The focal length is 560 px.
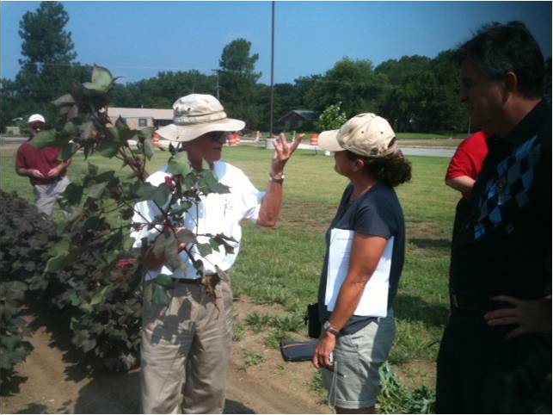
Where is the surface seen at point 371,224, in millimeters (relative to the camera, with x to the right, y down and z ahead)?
(362, 64, 2153)

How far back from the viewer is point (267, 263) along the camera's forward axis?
6.72 m

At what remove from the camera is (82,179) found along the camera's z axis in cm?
218

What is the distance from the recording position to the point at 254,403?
11.6ft

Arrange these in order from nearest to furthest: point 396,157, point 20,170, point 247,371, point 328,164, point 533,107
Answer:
point 533,107
point 396,157
point 247,371
point 20,170
point 328,164

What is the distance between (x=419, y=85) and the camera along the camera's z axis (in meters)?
11.2

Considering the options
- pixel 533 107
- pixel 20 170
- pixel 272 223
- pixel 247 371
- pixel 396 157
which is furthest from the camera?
pixel 20 170

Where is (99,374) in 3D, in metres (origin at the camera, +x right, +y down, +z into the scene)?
(-1.28, 1.20, 4.07)

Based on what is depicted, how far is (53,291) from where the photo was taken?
16.7 ft

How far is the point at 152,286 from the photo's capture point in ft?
7.39

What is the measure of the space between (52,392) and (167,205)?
2.22 m

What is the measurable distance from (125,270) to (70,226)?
0.44 metres

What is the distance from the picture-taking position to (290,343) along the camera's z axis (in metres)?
2.69

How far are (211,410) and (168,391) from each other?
1.01 ft

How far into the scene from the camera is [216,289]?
256 cm

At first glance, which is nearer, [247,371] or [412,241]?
[247,371]

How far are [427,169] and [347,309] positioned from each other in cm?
2119

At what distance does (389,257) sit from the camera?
2246 millimetres

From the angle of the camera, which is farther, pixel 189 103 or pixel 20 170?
pixel 20 170

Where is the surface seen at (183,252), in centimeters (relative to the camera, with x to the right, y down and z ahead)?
(-41, 20, 250)

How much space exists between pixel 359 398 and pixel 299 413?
1278 millimetres

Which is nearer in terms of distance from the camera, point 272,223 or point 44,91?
point 272,223

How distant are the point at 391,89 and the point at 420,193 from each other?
2746mm
